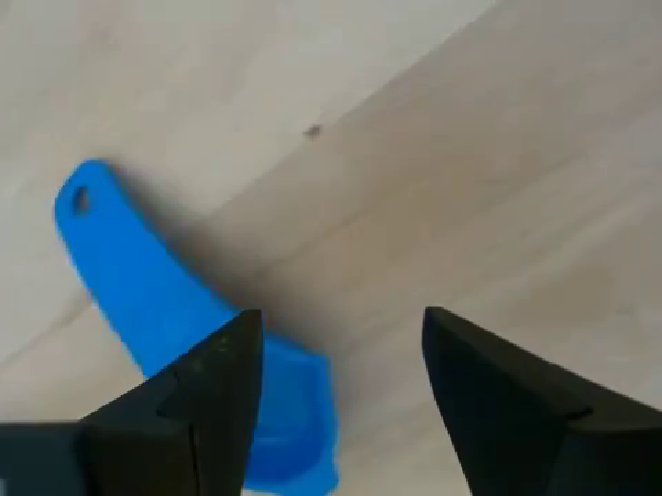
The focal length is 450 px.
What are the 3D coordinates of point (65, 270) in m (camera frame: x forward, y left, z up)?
(0.164, 0.102, -0.009)

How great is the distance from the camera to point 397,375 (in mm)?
156

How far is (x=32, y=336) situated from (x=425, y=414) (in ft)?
0.520

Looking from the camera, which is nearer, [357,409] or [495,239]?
[495,239]

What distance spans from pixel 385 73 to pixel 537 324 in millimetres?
91

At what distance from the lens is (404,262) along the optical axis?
145 mm

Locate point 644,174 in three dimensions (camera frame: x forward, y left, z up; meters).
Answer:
(0.129, -0.087, 0.021)

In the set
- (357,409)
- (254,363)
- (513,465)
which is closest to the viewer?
(513,465)

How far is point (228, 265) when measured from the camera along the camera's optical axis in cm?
15.4

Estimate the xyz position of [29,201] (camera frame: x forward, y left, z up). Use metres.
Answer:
(0.159, 0.113, 0.017)

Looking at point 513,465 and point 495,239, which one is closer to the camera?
point 513,465

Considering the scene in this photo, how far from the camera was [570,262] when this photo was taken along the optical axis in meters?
0.138

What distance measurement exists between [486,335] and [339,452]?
4.06 inches

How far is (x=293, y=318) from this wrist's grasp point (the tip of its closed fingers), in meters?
0.049

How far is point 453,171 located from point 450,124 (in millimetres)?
14

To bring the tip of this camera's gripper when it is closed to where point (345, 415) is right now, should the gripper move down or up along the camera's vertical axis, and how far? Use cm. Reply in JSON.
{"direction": "down", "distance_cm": 4.1}

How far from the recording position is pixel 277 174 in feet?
0.471

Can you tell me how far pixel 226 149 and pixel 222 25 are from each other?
37 millimetres

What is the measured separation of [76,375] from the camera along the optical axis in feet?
0.579

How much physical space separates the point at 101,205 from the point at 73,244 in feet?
0.066

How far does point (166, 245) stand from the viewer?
142 millimetres

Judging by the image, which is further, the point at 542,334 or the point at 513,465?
the point at 542,334

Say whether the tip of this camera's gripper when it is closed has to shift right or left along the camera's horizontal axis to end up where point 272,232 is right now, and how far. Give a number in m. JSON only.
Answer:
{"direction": "left", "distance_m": 0.023}

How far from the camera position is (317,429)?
14.6 cm

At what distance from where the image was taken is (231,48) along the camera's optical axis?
0.444ft

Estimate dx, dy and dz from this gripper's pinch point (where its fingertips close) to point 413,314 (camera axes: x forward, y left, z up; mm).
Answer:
(40, -24, -2)

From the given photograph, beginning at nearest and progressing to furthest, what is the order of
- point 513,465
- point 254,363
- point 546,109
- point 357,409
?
point 513,465
point 254,363
point 546,109
point 357,409
